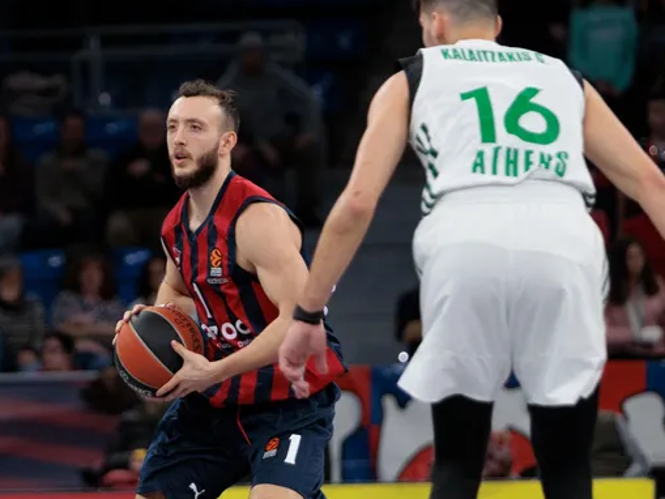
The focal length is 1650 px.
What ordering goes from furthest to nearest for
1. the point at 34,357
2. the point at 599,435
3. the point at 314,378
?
1. the point at 34,357
2. the point at 599,435
3. the point at 314,378

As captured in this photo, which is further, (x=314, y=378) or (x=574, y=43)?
(x=574, y=43)

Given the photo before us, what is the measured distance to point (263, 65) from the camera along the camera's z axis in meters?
12.6

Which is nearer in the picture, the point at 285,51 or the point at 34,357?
the point at 34,357

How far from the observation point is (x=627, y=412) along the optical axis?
936 cm

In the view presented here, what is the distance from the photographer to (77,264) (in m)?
11.5

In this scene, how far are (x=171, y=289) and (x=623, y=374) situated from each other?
4.07 meters

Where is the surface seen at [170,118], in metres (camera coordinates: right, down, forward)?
(-0.56, -0.46, 5.76)

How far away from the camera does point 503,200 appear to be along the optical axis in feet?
14.6

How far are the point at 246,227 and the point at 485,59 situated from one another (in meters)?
1.35

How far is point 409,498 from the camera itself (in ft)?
23.9

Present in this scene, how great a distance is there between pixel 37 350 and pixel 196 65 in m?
3.44

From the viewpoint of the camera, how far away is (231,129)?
5847 mm

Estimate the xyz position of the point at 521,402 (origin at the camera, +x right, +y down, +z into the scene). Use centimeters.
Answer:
(106, 86, 927)

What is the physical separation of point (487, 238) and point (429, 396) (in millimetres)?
456

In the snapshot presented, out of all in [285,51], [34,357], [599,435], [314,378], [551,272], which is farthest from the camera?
[285,51]

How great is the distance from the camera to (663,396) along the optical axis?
934 cm

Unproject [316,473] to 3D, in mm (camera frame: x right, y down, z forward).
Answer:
(-53, 764, 5655)

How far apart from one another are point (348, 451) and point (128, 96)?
5461 mm

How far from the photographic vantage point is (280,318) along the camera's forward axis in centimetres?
551

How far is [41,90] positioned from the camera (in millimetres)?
13861

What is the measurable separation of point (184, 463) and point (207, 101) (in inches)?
49.7

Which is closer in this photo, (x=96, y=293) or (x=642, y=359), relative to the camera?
(x=642, y=359)
